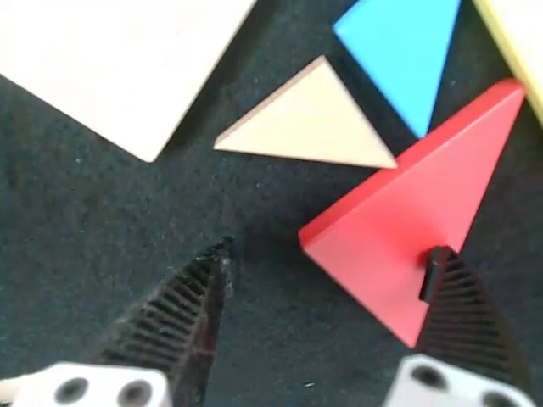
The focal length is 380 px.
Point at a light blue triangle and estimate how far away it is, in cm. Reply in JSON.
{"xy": [407, 46], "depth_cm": 9.1}
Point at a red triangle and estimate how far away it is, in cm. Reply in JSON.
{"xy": [407, 224], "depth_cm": 11.4}
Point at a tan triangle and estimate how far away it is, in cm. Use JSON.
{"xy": [309, 122], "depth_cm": 9.8}
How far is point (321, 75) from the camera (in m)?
0.091
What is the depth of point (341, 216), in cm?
11.3
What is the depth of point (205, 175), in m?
0.113
